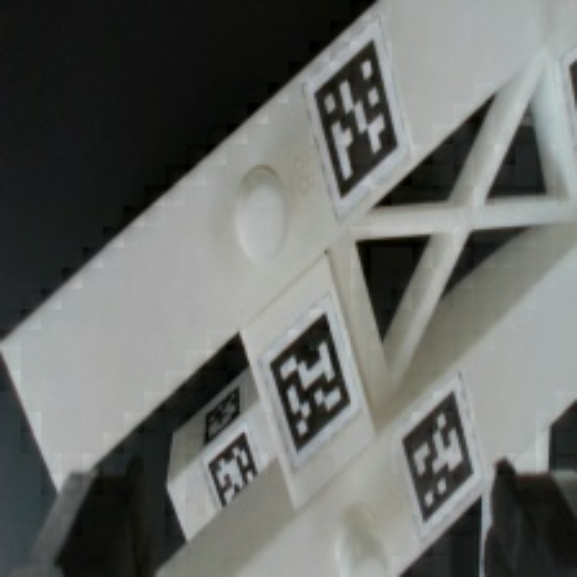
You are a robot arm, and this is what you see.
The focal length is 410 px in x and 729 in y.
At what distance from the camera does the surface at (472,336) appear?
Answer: I'd estimate 14 centimetres.
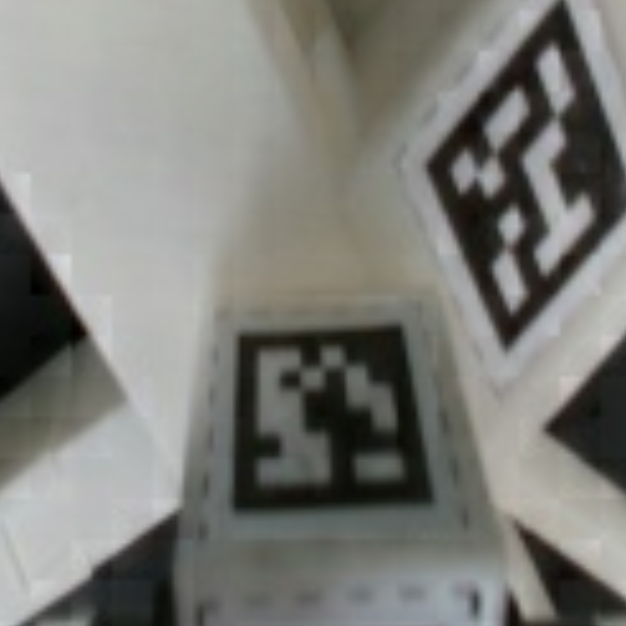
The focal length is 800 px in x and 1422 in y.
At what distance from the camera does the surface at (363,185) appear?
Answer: I'd estimate 10 centimetres.
